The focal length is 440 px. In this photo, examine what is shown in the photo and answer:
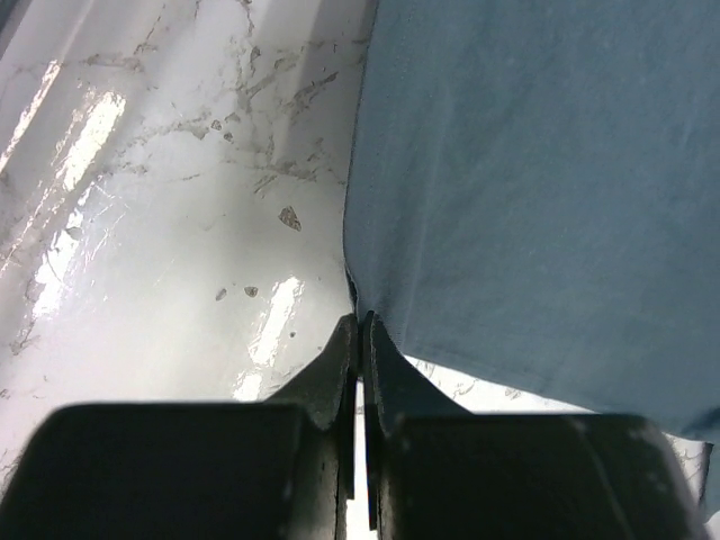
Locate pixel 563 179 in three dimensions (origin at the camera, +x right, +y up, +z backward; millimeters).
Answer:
(99, 47, -220)

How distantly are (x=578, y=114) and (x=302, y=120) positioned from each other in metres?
0.135

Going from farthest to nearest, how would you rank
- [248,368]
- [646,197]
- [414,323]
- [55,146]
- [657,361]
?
[657,361]
[646,197]
[414,323]
[248,368]
[55,146]

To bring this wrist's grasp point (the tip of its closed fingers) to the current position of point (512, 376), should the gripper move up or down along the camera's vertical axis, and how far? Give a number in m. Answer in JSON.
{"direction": "down", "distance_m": 0.041}

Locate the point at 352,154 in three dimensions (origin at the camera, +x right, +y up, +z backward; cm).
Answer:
(-0.5, 4.7, -17.7)

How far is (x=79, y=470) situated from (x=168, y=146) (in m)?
0.143

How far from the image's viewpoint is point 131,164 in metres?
0.150

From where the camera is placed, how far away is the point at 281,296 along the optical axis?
18.5 cm

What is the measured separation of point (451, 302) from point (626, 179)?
117 mm

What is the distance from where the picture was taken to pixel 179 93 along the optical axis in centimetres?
14.9

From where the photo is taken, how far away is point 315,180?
0.175 m

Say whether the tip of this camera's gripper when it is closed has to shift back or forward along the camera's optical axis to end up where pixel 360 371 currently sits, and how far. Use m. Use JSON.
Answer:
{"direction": "back", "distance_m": 0.046}

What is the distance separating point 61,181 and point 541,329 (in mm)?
233

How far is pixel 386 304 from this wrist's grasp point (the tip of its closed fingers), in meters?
0.054

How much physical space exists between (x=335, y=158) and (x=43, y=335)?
126 mm

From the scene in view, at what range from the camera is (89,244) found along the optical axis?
15.3cm

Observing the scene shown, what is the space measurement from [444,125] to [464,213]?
41mm

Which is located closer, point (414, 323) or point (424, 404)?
point (424, 404)

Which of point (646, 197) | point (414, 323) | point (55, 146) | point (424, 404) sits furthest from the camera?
point (646, 197)

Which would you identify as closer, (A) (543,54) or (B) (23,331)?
(B) (23,331)

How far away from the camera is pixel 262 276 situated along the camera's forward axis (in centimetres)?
17.9

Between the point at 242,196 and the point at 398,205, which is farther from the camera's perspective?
the point at 398,205

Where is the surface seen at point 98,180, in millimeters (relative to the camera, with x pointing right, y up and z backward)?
(-91, 31, -148)

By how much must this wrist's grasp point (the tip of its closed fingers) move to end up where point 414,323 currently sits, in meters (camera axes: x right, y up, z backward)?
(0.025, -0.006, -0.066)

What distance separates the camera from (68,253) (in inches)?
5.97

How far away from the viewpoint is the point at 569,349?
0.851 feet

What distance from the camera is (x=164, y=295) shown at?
168 mm
